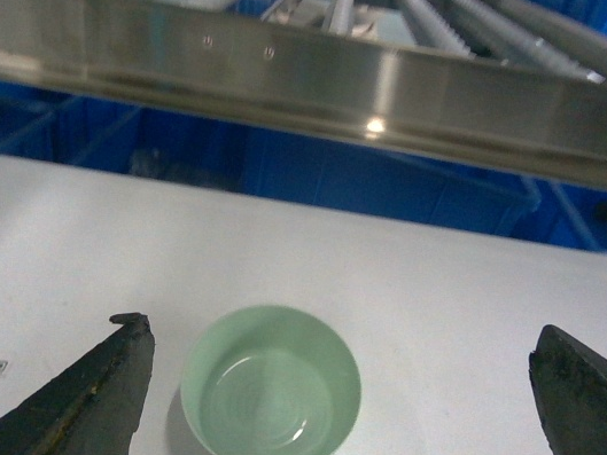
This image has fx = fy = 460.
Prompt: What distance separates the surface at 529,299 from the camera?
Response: 464 mm

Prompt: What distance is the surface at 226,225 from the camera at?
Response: 475 mm

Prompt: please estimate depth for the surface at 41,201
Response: 463 mm

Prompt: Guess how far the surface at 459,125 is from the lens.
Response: 453 mm

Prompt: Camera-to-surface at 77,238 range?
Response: 434 mm

